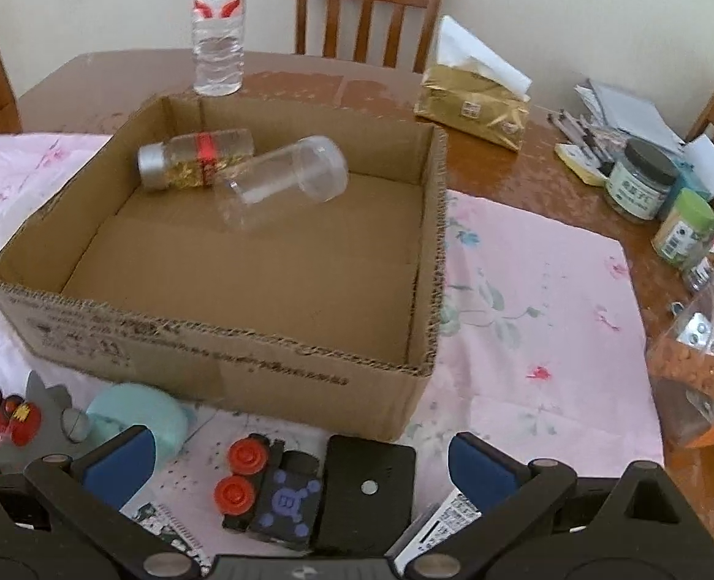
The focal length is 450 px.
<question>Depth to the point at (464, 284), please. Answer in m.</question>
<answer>about 0.343m</answer>
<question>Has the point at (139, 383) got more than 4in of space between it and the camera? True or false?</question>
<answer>true</answer>
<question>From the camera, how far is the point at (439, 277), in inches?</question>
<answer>about 9.2in</answer>
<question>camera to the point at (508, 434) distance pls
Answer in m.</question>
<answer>about 0.264m</answer>
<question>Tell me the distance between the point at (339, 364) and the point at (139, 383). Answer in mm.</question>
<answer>about 126mm</answer>
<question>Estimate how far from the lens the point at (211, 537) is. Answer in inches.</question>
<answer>about 7.9in</answer>
